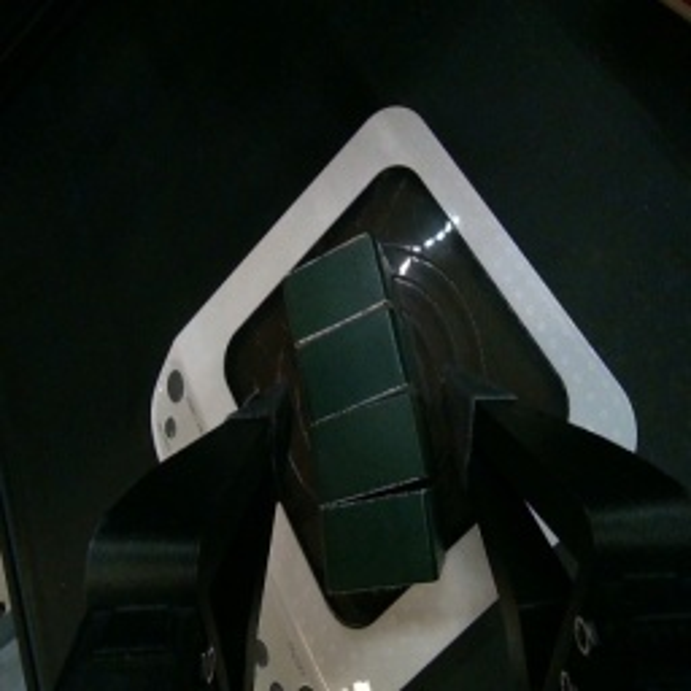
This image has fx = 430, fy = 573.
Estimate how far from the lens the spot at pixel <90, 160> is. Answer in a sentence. The camera's distance to the spot at pixel <90, 160> comes out to 31.1 cm.
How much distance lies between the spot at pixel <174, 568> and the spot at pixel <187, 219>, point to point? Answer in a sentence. The straight-line distance between the spot at pixel <174, 568> and the spot at pixel <187, 219> is 23.2 cm.
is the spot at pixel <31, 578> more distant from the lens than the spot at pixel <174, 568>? yes
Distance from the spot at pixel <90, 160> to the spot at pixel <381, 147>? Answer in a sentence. The spot at pixel <381, 147> and the spot at pixel <90, 160> are 23.6 cm apart.
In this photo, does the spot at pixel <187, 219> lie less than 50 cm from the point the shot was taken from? yes
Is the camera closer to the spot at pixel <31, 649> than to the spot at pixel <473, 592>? no
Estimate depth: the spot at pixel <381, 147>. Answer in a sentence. The distance from the camera to the spot at pixel <381, 147> is 20.3 cm.
